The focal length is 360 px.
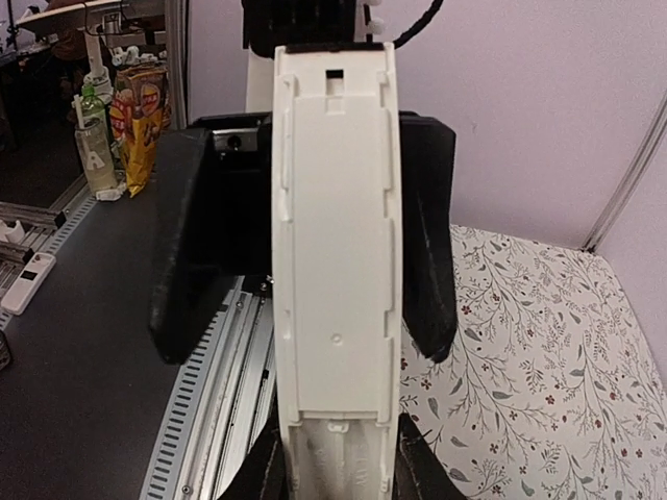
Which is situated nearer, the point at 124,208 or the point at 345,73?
the point at 345,73

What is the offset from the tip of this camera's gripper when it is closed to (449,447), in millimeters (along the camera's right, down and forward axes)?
(144, 201, 294)

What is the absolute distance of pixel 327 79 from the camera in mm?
75

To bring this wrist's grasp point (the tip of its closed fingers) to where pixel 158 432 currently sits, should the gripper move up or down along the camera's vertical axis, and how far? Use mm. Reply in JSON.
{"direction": "down", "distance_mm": 170}

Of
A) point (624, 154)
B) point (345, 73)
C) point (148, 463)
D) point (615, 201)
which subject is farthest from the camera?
point (615, 201)

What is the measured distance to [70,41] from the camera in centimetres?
203.4

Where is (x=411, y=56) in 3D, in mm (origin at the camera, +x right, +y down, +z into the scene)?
(136, -341, 563)

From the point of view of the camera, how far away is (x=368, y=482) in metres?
0.079

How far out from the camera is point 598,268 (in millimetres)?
694

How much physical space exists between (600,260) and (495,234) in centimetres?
31.8

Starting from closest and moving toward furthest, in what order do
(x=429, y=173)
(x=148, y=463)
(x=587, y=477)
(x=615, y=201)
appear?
1. (x=429, y=173)
2. (x=148, y=463)
3. (x=587, y=477)
4. (x=615, y=201)

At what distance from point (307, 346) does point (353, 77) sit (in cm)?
6.0

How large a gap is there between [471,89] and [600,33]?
0.995 feet

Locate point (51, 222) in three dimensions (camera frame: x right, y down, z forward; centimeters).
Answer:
(-57.4, -5.2, 56.0)

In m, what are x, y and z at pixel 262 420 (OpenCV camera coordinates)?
(-0.088, 0.208, 0.389)

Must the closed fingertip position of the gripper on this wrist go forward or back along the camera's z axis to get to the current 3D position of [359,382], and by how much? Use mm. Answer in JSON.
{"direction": "back", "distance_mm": 18}

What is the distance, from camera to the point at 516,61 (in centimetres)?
53.7

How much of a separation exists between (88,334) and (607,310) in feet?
3.131

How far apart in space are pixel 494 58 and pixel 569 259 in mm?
476

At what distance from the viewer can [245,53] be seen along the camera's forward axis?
1.865 ft

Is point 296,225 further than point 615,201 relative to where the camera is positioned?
No

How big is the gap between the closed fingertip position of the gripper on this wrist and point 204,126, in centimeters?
12.2

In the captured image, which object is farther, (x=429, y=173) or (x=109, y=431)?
(x=109, y=431)

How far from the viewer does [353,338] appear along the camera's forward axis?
75 mm

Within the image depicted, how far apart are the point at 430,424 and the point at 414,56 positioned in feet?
1.934

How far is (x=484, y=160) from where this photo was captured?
681 mm

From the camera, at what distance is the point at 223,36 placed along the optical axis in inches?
21.56
